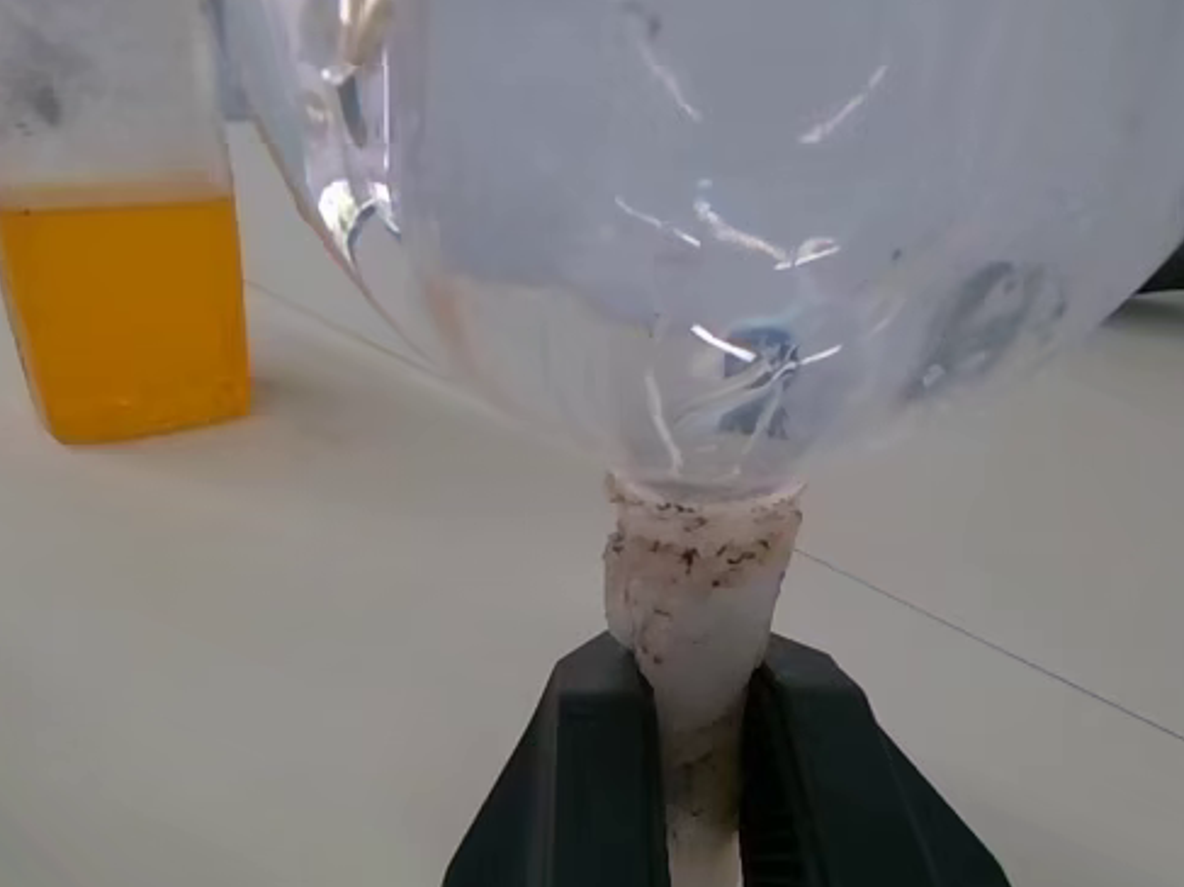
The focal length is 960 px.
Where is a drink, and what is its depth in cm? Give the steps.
Pixel: (122, 290)
Edge pixels: (110, 205), (131, 435)
Apparent span = sqrt((131 - 110)**2 + (435 - 205)**2) = 231 px
Physical span ~ 5.9 cm
Depth = focal length * physical span / apparent span = 960 * 5.9 / 231 = 24.5 cm
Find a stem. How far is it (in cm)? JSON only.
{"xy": [696, 569], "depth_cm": 7.4}
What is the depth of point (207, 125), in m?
0.231
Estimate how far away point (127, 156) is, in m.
0.225
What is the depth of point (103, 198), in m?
0.227
